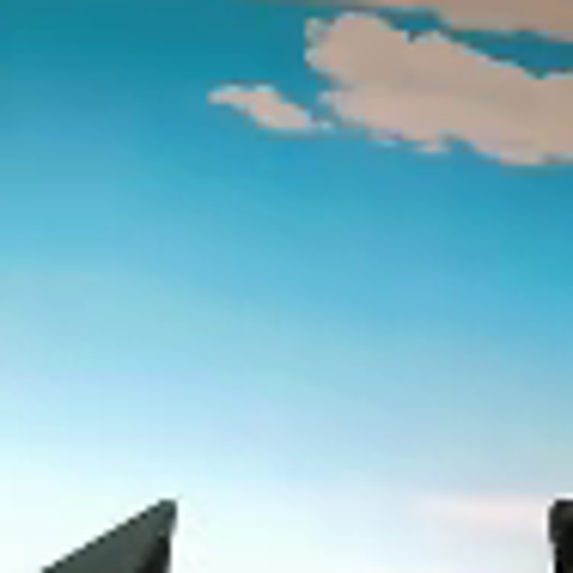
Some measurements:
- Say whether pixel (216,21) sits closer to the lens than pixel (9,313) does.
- No.
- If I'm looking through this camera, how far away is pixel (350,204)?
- Approx. 70.4 cm.
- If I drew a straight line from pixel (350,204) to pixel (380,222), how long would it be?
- Approx. 1.7 cm.
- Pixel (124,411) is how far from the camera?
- Approx. 63.1 cm.
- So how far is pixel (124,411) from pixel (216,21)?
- Approx. 22.7 cm.
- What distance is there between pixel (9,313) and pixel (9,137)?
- Approx. 9.7 cm.
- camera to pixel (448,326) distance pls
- Approx. 67.8 cm.
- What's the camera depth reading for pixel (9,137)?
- Approx. 69.7 cm.
